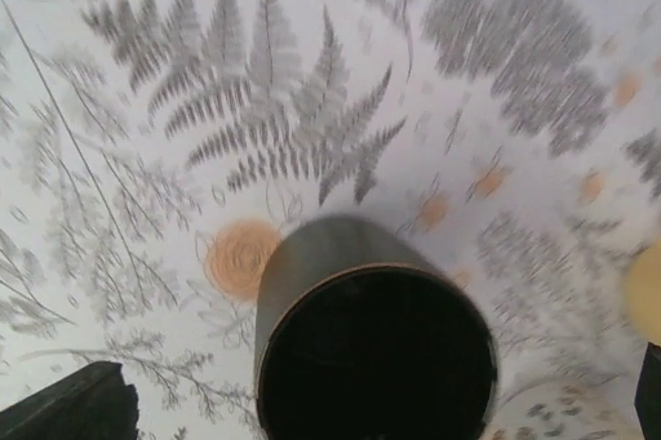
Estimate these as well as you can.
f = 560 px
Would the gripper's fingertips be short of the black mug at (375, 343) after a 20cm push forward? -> no
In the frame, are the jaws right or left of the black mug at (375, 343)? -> right
